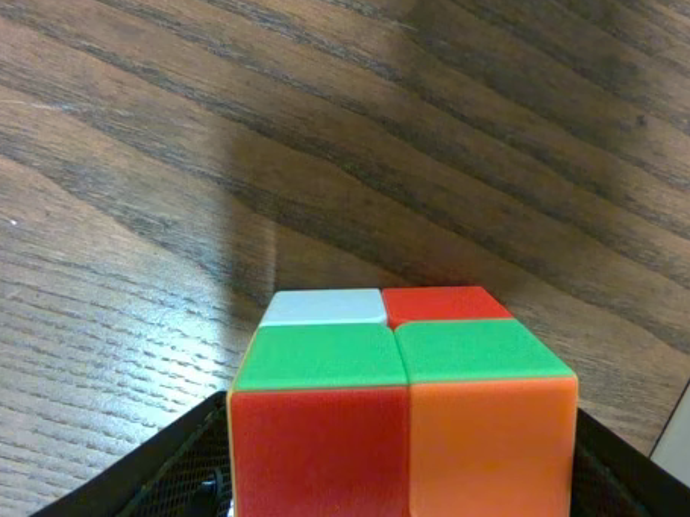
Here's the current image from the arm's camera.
### In top-left-origin pixel coordinates, is the y of the colour cube at (410, 420) minus the y of the coloured block at (463, 302) positive or negative?
positive

### A crop window starts centred on the image; to move it farther from the coloured block at (463, 302), should it slide left or right?
left

### Would the coloured block at (463, 302) appear on the left or right if this photo were shown unmirrored?
right

